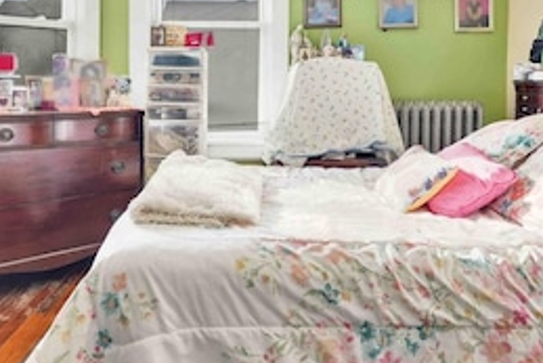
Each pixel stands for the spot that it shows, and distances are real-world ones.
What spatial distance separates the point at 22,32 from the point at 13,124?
36.5 inches

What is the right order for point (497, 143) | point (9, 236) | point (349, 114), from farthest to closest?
point (349, 114)
point (9, 236)
point (497, 143)

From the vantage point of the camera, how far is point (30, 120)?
10.4 feet

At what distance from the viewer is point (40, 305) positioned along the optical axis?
10.3 feet

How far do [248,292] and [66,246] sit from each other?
6.76 ft

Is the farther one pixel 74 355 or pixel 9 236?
pixel 9 236

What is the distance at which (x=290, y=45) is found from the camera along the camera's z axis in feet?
13.0

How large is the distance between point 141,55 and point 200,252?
2.63 meters

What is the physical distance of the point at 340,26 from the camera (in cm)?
397

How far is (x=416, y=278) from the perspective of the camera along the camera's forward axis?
169 cm

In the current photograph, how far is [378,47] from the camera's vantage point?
13.1 feet

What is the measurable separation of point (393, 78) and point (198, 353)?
2.80 meters

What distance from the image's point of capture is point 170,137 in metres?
3.89

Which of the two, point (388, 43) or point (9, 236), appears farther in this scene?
point (388, 43)

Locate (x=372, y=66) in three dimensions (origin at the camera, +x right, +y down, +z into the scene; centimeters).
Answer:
(62, -73, 382)

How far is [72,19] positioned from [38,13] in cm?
22

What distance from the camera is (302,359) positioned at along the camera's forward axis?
168cm

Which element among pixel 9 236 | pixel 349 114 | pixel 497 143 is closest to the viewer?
pixel 497 143

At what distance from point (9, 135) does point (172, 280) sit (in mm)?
1883

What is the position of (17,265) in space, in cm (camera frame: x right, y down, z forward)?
(-134, 43, 323)

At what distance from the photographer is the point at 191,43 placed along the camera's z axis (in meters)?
3.75

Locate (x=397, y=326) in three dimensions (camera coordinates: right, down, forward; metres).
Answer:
(0.32, 0.36, 1.70)

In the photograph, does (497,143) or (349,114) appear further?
(349,114)
